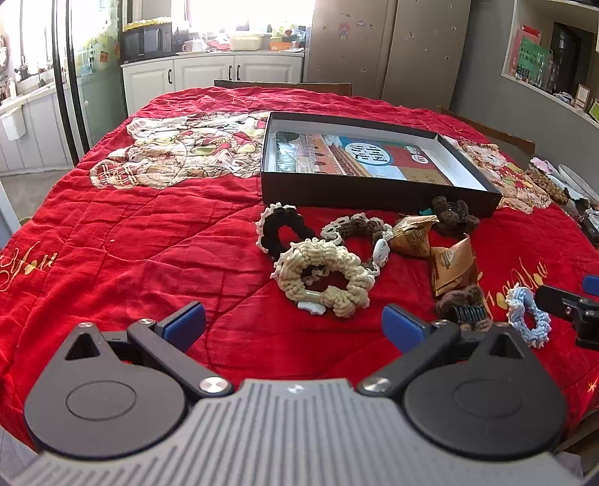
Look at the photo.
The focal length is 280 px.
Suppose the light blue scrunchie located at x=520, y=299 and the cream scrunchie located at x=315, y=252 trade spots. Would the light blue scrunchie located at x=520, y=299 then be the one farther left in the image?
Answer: Yes
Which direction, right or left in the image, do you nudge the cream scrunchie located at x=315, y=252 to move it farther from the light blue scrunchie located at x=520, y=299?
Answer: Left
